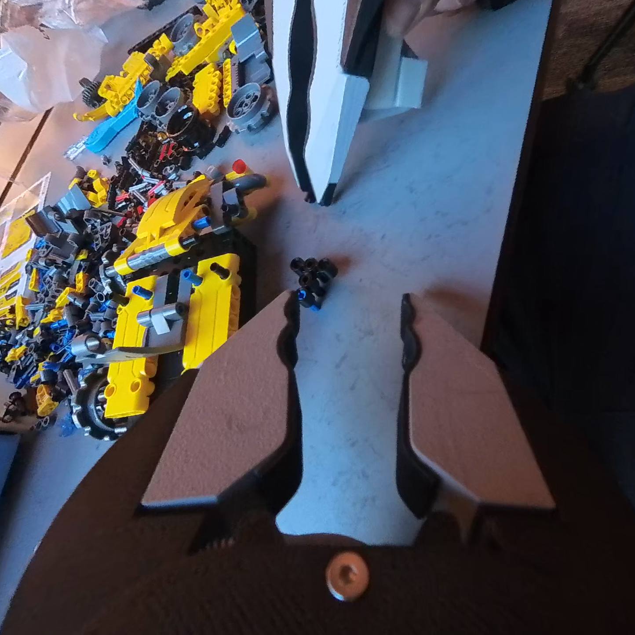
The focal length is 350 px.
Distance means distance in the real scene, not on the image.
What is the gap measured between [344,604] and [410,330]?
2.88 inches

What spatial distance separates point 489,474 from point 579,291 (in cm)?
20.1

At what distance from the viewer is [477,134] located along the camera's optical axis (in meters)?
0.17

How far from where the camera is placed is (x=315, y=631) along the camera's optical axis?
4.4cm

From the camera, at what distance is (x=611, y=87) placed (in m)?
0.77

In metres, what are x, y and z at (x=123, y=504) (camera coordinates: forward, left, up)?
(0.065, 0.033, -0.033)

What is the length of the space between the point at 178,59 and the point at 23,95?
167 millimetres

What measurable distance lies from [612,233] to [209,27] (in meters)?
0.36

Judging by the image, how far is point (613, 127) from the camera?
0.22 m

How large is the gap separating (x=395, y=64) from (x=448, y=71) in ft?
0.16

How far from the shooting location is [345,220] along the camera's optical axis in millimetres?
192

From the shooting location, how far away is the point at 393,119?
0.649 ft

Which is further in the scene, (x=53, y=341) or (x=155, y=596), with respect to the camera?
(x=53, y=341)

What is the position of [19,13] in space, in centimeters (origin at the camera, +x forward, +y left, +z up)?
(48.9, 35.6, 37.1)

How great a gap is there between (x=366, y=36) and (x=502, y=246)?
0.320ft

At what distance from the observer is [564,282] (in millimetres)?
215

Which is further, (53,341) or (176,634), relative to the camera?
(53,341)

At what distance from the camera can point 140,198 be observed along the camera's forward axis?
0.30m

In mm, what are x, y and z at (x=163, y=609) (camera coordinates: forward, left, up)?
(48, 20, -38)

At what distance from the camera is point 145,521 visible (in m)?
0.06
